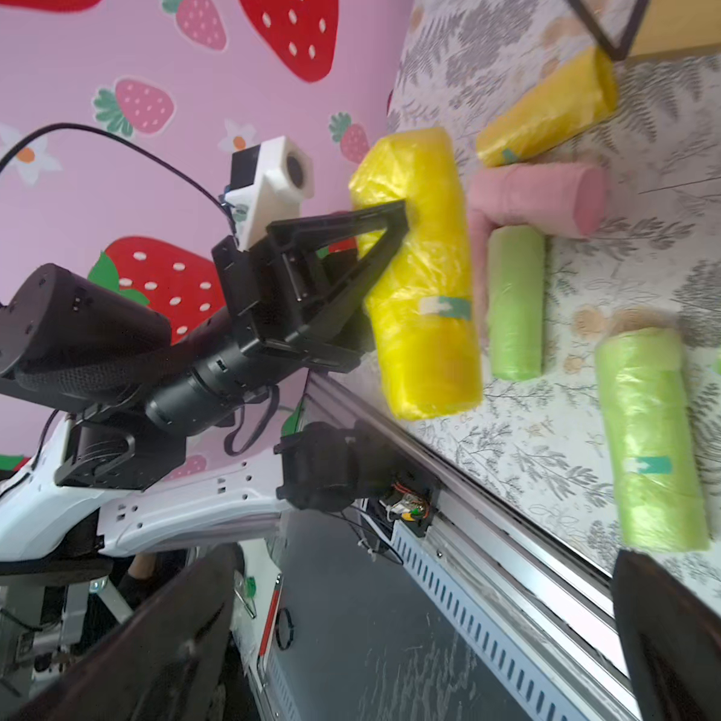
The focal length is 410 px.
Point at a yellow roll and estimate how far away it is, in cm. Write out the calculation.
Position in the image: (419, 304)
Edge pixels: (399, 133), (436, 416)
Span in pixels = √((436 - 399)² + (416 - 133)²) = 285 px
True span ≈ 13.8 cm
Depth = focal length × true span / span in pixels = 410 × 13.8 / 285 = 19.9 cm
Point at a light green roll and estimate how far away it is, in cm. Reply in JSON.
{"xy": [636, 357], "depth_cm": 28.5}
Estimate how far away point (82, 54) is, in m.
0.509
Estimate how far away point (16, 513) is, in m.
0.321
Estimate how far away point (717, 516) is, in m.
0.274
